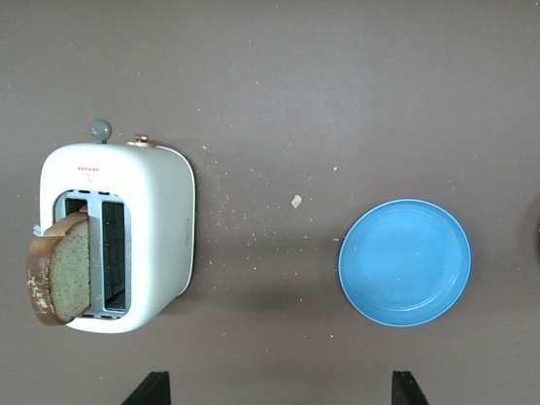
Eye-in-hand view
<question>Splitting the photo down the middle, which half would be safe to throw away if the blue plate located at (405, 254) is needed, right or left?
1. right
2. left</question>
<answer>2.</answer>
<question>Would the blue plate located at (405, 254) be left of centre in a horizontally flipped copy of this image?
1. no
2. yes</question>
<answer>2.</answer>
